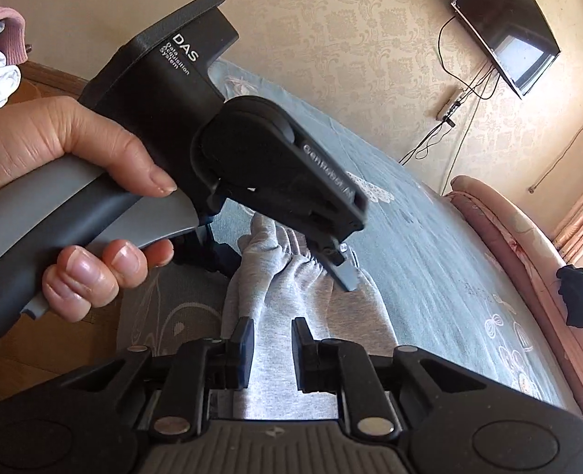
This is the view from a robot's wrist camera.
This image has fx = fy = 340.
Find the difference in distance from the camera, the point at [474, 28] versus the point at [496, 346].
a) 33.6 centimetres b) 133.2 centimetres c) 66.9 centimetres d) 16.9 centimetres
c
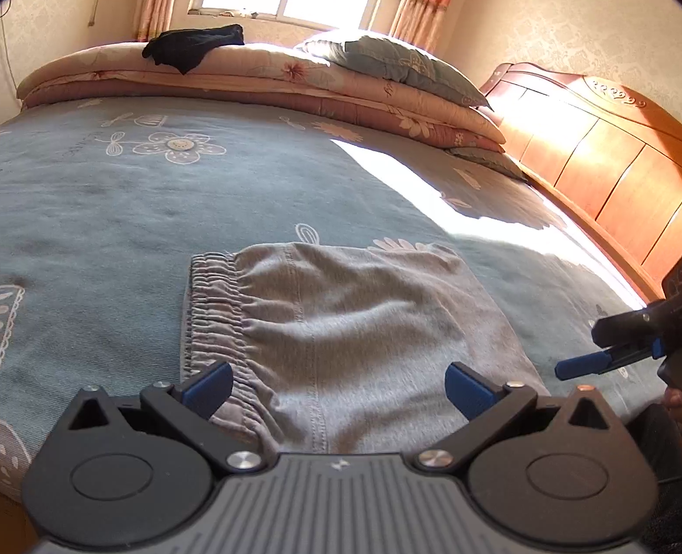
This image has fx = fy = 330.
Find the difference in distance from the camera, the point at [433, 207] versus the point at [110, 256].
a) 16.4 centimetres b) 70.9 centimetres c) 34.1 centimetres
c
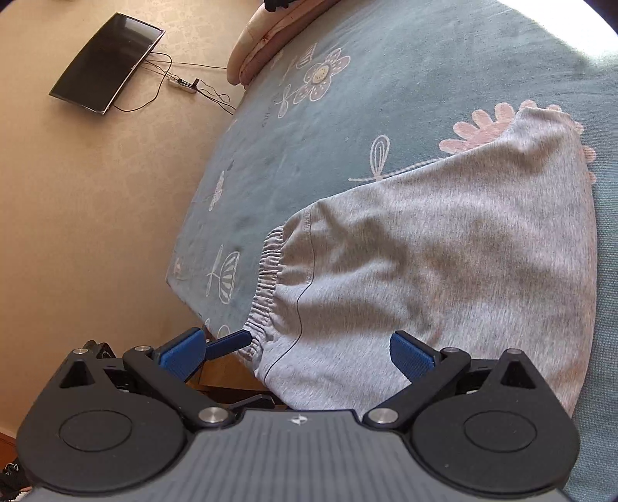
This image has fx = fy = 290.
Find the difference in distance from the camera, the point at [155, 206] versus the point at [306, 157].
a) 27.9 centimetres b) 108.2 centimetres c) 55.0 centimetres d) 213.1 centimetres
b
